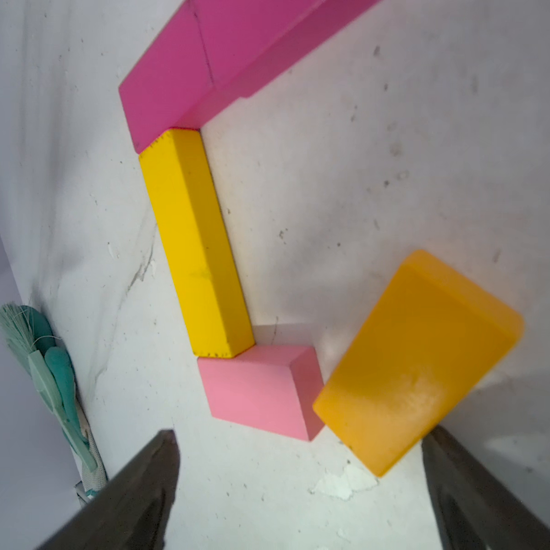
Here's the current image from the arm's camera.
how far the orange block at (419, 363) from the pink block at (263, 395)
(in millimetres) 67mm
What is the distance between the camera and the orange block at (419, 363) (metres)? 0.082m
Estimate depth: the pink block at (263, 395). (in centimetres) 12.4cm
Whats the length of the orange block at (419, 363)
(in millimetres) 63mm
